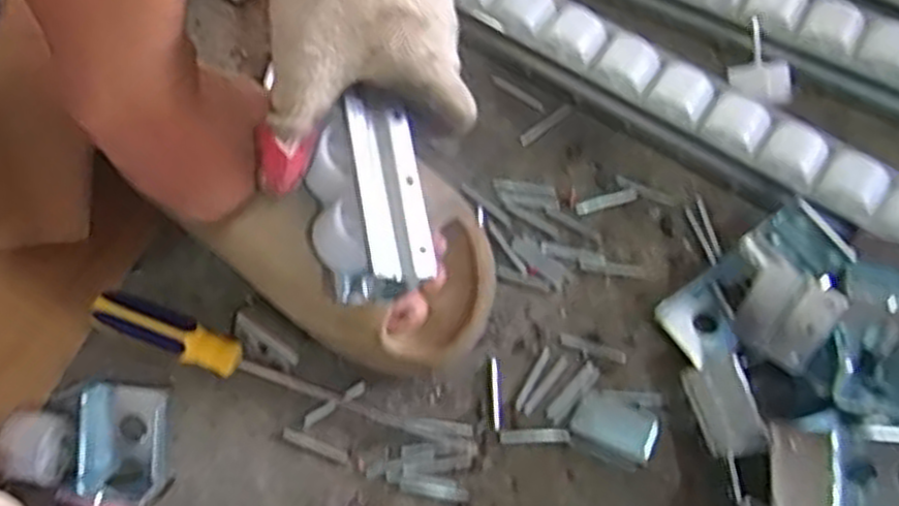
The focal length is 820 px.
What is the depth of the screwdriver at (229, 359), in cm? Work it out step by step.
Edge pixels: (114, 293), (402, 430)
True span across the view: about 17.6 cm
Span in pixels = sqrt((402 - 114)^2 + (430 - 293)^2) = 319 px
Depth = focal length * true span / span in pixels = 820 * 17.6 / 319 = 45.2 cm
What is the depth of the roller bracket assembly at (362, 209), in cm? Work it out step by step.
Edge pixels: (348, 88), (392, 300)
True span across the view: about 10.7 cm
Span in pixels = sqrt((392 - 348)^2 + (300 - 88)^2) = 217 px
Depth = focal length * true span / span in pixels = 820 * 10.7 / 217 = 40.4 cm
